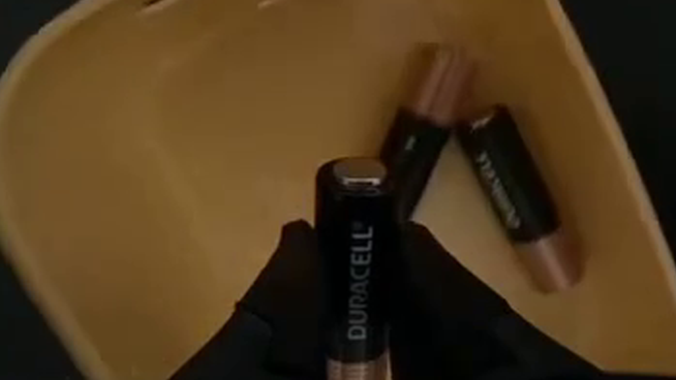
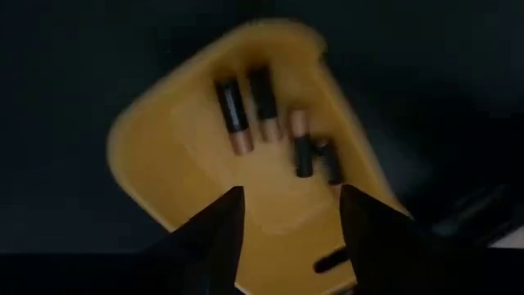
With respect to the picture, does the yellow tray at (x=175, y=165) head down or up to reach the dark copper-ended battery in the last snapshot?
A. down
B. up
B.

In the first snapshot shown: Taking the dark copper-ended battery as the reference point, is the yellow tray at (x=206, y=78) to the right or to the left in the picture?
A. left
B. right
A.

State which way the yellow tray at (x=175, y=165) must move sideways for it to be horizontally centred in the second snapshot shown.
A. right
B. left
A.

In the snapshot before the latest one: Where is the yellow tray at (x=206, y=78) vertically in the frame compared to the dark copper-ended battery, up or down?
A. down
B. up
B.

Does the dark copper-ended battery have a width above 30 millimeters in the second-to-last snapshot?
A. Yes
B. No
B.

